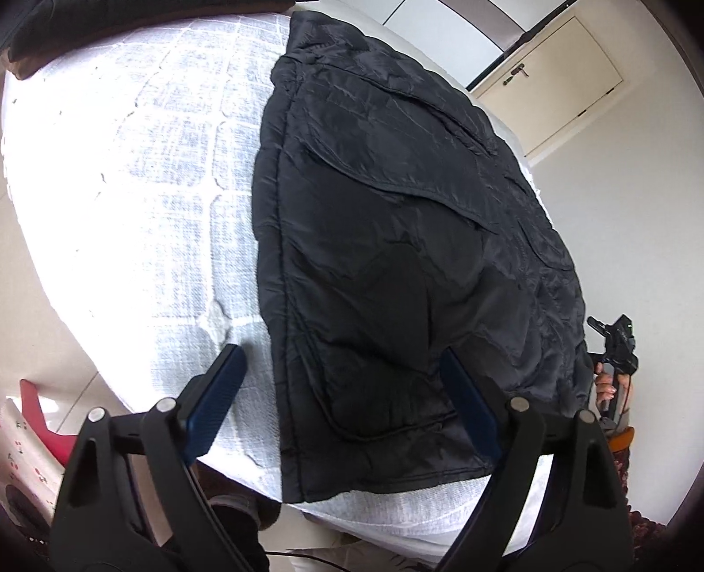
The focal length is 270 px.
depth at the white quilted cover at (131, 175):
4.5 inches
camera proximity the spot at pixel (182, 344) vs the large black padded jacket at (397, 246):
the spot at pixel (182, 344)
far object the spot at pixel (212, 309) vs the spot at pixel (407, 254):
the spot at pixel (407, 254)
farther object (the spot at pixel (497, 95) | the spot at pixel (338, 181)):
the spot at pixel (497, 95)
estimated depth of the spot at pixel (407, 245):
7.0 inches
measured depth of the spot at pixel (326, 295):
5.3 inches
